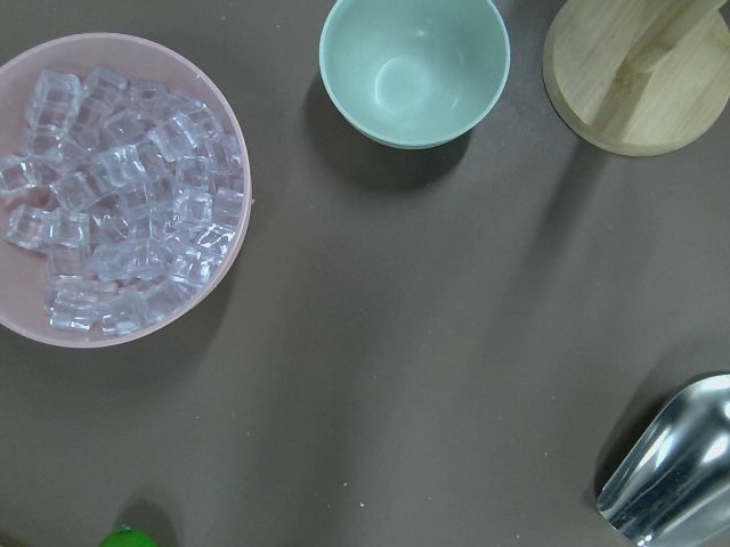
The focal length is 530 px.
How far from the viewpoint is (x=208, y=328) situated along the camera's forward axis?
1.348ft

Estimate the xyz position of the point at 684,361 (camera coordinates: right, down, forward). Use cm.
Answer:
(24.3, 6.9, 40.2)

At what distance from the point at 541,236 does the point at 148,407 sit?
33.2 centimetres

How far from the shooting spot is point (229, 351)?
40.9cm

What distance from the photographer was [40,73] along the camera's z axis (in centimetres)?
34.9

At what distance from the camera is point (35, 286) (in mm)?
360

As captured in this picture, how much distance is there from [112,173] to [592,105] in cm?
36.4

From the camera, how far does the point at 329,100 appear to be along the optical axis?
1.406 ft

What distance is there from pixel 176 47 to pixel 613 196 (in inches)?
14.76

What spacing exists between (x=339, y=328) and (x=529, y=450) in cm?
17.1

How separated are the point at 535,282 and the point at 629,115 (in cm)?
15.0

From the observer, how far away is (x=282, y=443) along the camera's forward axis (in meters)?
0.40

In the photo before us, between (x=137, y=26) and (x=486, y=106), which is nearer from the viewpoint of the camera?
(x=486, y=106)

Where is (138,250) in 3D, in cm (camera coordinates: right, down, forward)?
(-16.1, -1.5, 37.2)

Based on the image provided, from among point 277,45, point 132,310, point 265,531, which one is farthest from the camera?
point 277,45

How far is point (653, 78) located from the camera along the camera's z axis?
41.4cm

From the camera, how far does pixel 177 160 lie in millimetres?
359

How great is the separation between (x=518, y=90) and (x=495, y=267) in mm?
146

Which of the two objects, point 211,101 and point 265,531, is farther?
point 265,531

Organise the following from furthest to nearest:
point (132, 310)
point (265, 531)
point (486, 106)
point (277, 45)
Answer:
1. point (277, 45)
2. point (265, 531)
3. point (486, 106)
4. point (132, 310)

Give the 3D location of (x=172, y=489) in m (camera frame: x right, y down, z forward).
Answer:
(-0.147, 0.165, 0.399)

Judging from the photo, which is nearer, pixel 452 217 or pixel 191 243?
pixel 191 243

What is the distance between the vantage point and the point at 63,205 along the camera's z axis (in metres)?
0.38
